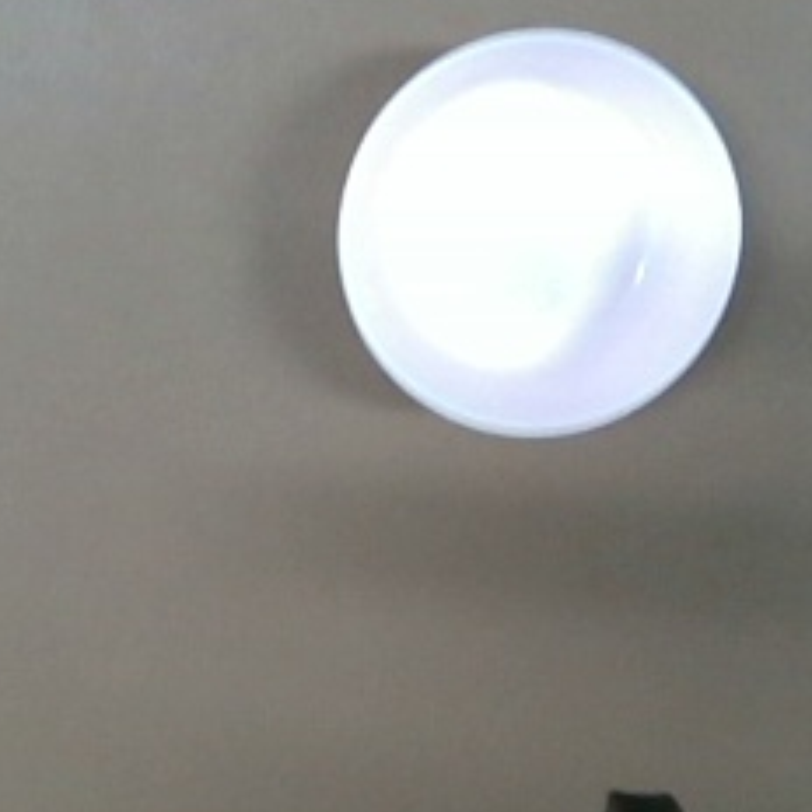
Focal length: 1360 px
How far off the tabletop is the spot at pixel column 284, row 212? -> Its height is 0.0 centimetres.
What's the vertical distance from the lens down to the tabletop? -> It's 44.9 centimetres up.
